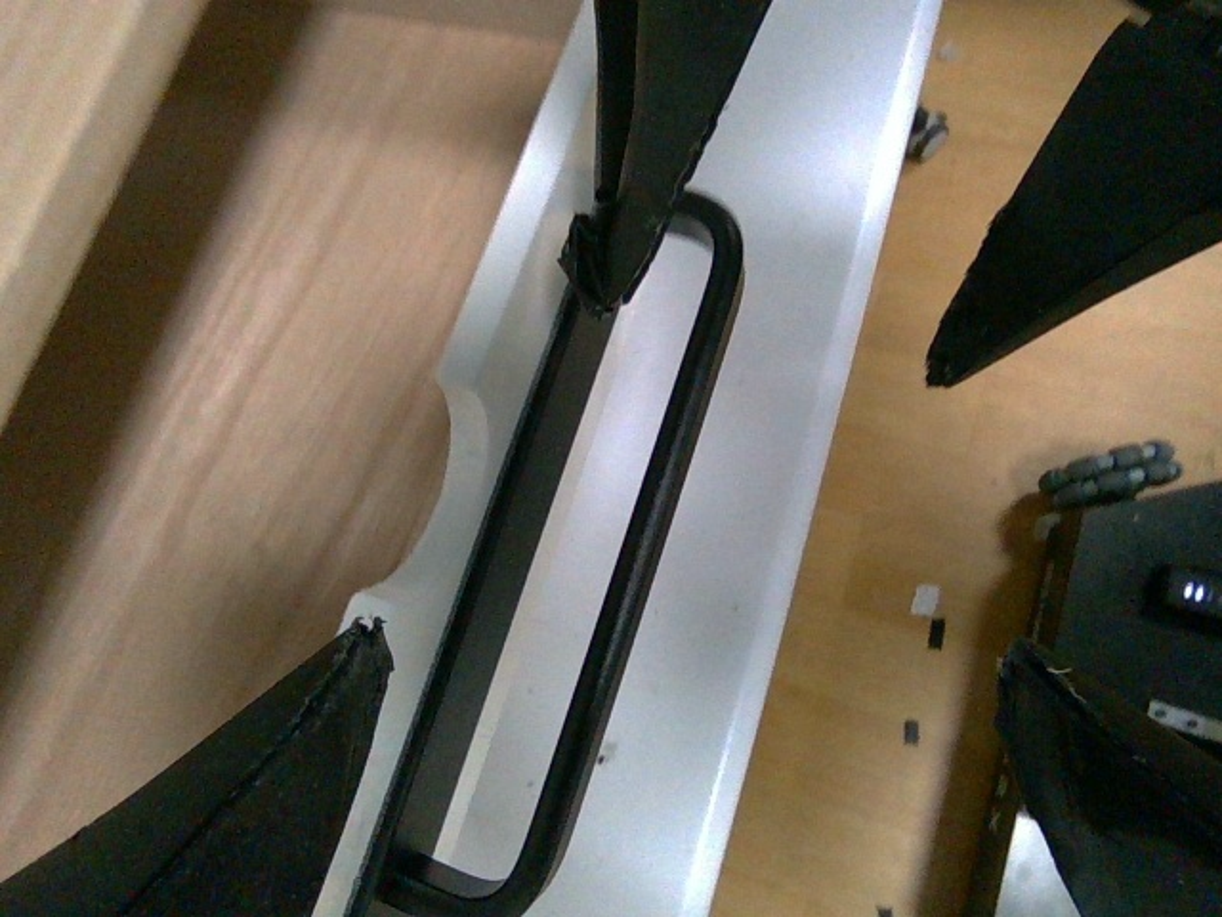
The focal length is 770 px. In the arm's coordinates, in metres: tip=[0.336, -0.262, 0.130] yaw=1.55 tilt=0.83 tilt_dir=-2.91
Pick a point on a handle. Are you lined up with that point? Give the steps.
Handle: at (644, 554)
Going straight down, the gripper lands at: (763, 670)
Gap right in the picture ≈ -0.014 m
Gap up in the picture ≈ 0.019 m
Picture right, in the arm's axes = (cos(yaw), sin(yaw)) = (cos(1.55), sin(1.55)) = (0.021, 1.000)
Picture up, in the arm's axes = (-sin(yaw), cos(yaw)) = (-1.000, 0.021)
Move = gap right × picture right + gap up × picture up = -0.014 × (0.021, 1.000) + 0.019 × (-1.000, 0.021) = (-0.019, -0.014) m
Goal = tip + move = (0.336, -0.262) + (-0.019, -0.014) = (0.317, -0.276) m
Length of the move = √((-0.019)² + (-0.014)²) = 0.024 m
Lined up (within 0.02 m)? 0.024 ≥ 0.02, so no
